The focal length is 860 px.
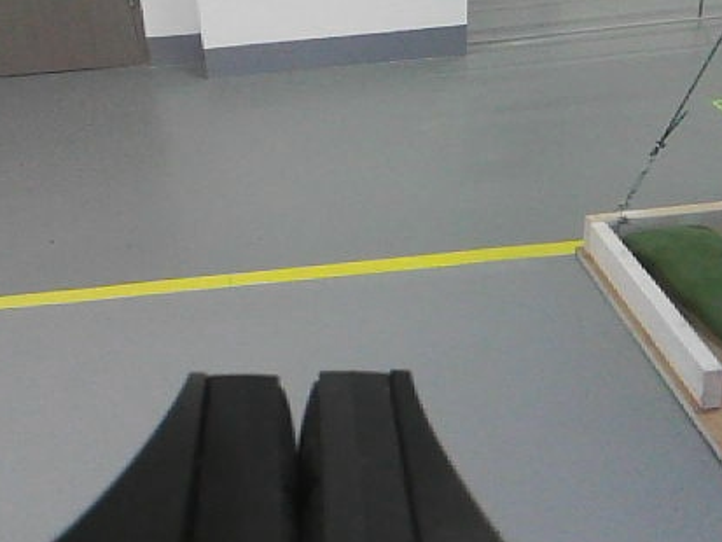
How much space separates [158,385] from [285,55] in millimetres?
1764

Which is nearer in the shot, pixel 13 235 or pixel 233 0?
pixel 13 235

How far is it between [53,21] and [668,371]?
2555 millimetres

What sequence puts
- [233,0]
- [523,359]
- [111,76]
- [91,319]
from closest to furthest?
[523,359] < [91,319] < [233,0] < [111,76]

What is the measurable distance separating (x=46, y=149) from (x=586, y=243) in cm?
162.0

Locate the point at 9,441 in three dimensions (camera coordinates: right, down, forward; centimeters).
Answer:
(-58.8, 28.5, 144.0)

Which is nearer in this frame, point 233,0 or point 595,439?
point 595,439

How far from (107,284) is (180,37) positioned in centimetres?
159.2

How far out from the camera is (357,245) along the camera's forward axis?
6.399 feet

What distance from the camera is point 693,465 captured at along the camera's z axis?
1334mm

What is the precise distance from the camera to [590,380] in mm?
1512

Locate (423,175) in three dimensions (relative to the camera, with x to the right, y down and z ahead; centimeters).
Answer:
(16.2, -24.8, 224.2)

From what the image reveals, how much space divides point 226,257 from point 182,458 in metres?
1.850

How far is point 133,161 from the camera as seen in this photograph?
95.83 inches

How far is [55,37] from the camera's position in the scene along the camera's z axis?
3.142 m

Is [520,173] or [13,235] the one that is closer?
[13,235]

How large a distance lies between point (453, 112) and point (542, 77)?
0.388 meters

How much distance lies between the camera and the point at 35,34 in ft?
10.274

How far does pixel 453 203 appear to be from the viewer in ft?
6.876

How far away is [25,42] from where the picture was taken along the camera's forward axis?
3.144 metres

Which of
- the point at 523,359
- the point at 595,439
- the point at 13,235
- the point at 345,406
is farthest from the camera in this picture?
the point at 13,235

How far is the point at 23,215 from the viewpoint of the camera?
2170 millimetres

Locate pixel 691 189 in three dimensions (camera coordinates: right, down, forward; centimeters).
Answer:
(78.2, -19.7, 212.1)
